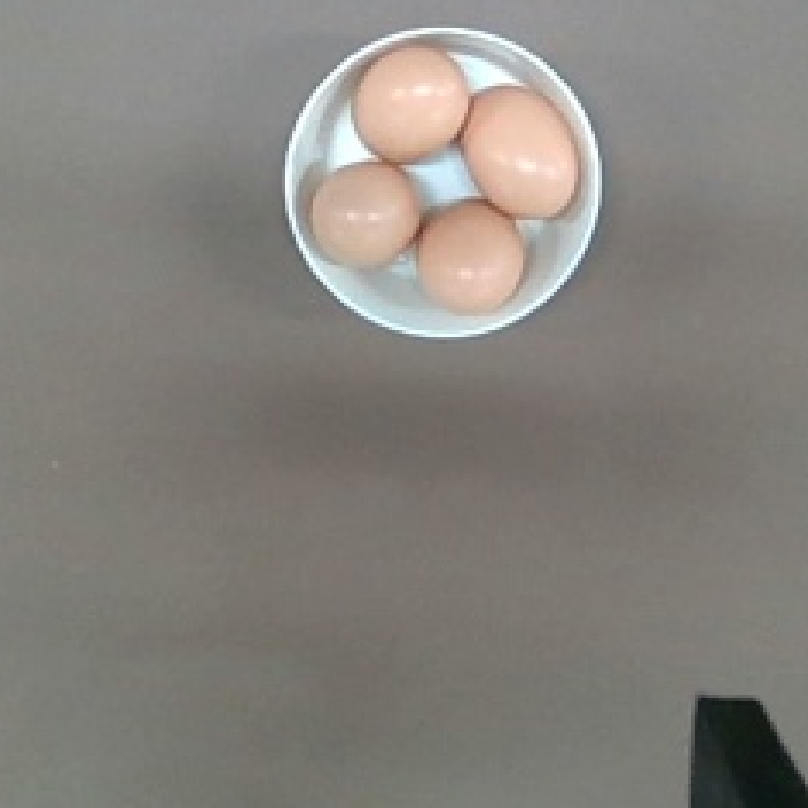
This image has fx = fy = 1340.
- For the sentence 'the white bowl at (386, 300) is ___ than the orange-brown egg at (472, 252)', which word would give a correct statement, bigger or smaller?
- bigger
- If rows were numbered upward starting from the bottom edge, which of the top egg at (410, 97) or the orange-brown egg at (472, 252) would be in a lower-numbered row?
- the orange-brown egg
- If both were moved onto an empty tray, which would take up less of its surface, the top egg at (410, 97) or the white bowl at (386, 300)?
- the top egg
